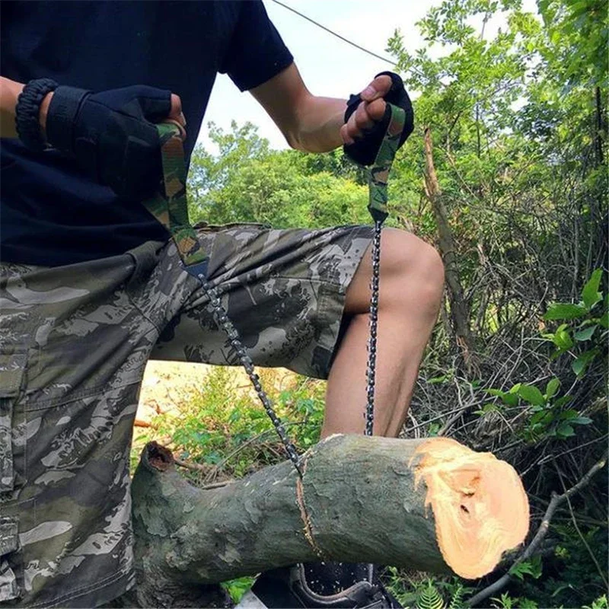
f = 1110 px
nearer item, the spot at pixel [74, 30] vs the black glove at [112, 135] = black glove at [112, 135]
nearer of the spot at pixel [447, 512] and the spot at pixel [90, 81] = spot at pixel [447, 512]
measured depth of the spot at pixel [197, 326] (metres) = 1.5
